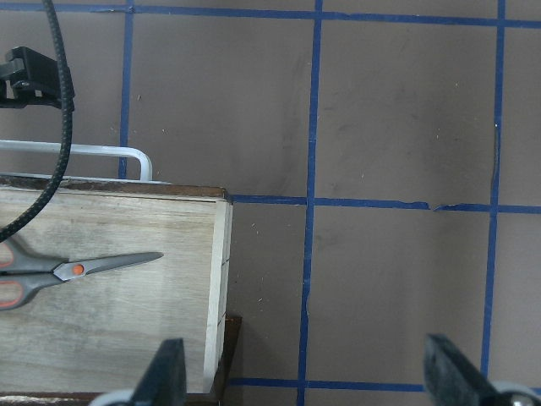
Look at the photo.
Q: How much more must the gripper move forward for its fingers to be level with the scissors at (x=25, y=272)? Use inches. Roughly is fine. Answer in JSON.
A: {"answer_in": 8}
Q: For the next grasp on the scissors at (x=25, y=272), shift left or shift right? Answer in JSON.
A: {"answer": "left"}
